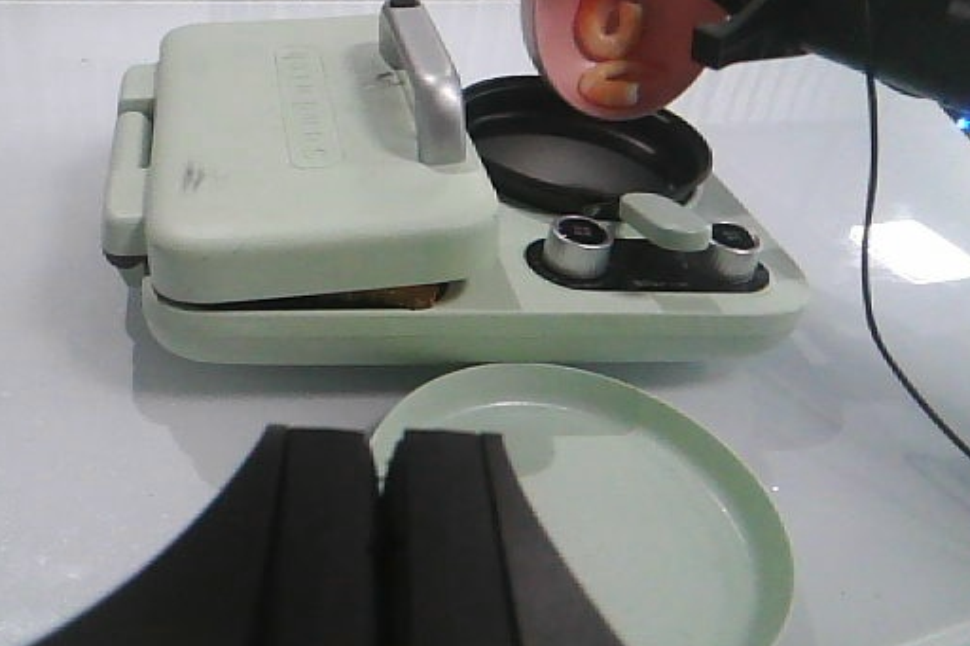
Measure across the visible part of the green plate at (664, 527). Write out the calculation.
Real span ≈ 17.5 cm
Edges: (447, 375), (777, 636)
Span in pixels = √((777 - 447)² + (636 - 375)²) = 421 px
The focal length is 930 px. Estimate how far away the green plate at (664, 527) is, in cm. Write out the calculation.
Depth = focal length × real span / span in pixels = 930 × 17.5 / 421 = 38.7 cm
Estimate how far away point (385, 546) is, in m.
0.098
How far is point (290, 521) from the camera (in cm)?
9.4
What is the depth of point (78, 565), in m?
0.368
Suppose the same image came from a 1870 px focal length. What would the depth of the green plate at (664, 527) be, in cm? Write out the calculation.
Depth = focal length × real span / span in pixels = 1870 × 17.5 / 421 = 77.7 cm
